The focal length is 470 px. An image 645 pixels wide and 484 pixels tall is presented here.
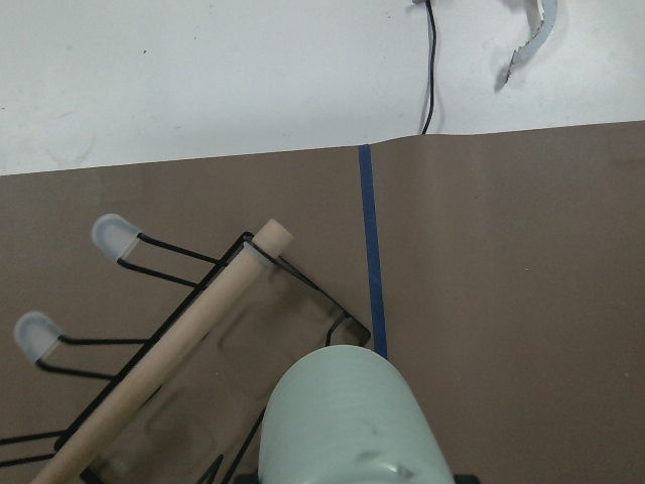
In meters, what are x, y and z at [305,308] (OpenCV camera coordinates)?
(-0.014, 0.051, 0.378)

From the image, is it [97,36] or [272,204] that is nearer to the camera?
[272,204]

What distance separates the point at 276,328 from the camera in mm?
376

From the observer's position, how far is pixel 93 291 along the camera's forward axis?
391 mm

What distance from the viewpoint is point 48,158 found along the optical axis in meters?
0.528

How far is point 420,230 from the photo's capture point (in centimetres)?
38.1

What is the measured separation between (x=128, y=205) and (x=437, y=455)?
0.341m

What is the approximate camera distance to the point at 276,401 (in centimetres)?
17.7

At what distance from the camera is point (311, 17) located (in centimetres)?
53.4

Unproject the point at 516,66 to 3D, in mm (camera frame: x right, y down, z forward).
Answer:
(208, -193, 505)

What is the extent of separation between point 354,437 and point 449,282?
0.829ft

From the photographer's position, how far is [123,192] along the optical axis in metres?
0.404

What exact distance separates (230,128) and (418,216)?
25.0 centimetres

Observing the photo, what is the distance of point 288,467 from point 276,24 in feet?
1.679

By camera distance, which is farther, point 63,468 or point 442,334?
point 442,334

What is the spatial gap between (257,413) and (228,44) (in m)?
0.404

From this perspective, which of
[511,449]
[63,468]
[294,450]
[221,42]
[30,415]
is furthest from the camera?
[221,42]

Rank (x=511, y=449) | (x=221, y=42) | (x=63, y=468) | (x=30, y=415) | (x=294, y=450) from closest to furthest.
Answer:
1. (x=294, y=450)
2. (x=63, y=468)
3. (x=511, y=449)
4. (x=30, y=415)
5. (x=221, y=42)

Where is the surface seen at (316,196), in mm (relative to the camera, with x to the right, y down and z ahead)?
(-5, -41, 392)

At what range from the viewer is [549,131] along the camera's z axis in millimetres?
387

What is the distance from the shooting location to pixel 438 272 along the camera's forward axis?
14.75 inches

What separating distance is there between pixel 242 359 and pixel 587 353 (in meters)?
0.266

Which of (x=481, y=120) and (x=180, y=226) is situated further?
(x=481, y=120)
